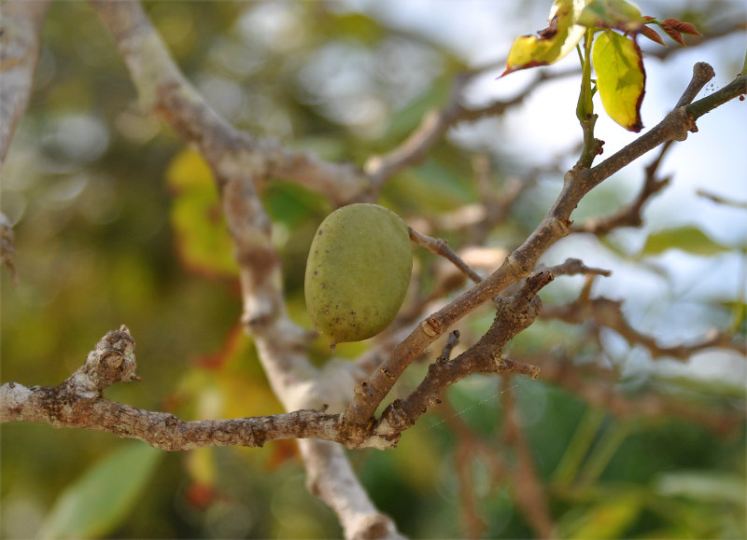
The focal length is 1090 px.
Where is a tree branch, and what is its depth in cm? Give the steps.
Pixel: (521, 256)
Endpoints: (345, 415), (737, 79)
Apparent size = √((737 − 345)² + (415 − 79)²) = 516 px
Real size ≈ 11.2 cm
Distance from the camera = focal length × real size ÷ apparent size = 1090 × 11.2 ÷ 516 = 23.7 cm
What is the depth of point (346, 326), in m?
0.24
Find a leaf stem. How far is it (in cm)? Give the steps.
Pixel: (587, 104)
Endpoints: (587, 28), (587, 166)
Apparent size = 166 − 28 = 138 px
Real size ≈ 3.0 cm
Distance from the camera = focal length × real size ÷ apparent size = 1090 × 3.0 ÷ 138 = 23.7 cm
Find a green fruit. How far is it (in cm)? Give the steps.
Pixel: (357, 271)
Endpoints: (332, 346), (375, 204)
Apparent size = √((375 − 332)² + (346 − 204)²) = 148 px
Real size ≈ 3.3 cm
Distance from the camera = focal length × real size ÷ apparent size = 1090 × 3.3 ÷ 148 = 24.3 cm
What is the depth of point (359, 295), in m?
0.24
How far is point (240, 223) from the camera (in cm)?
35.2
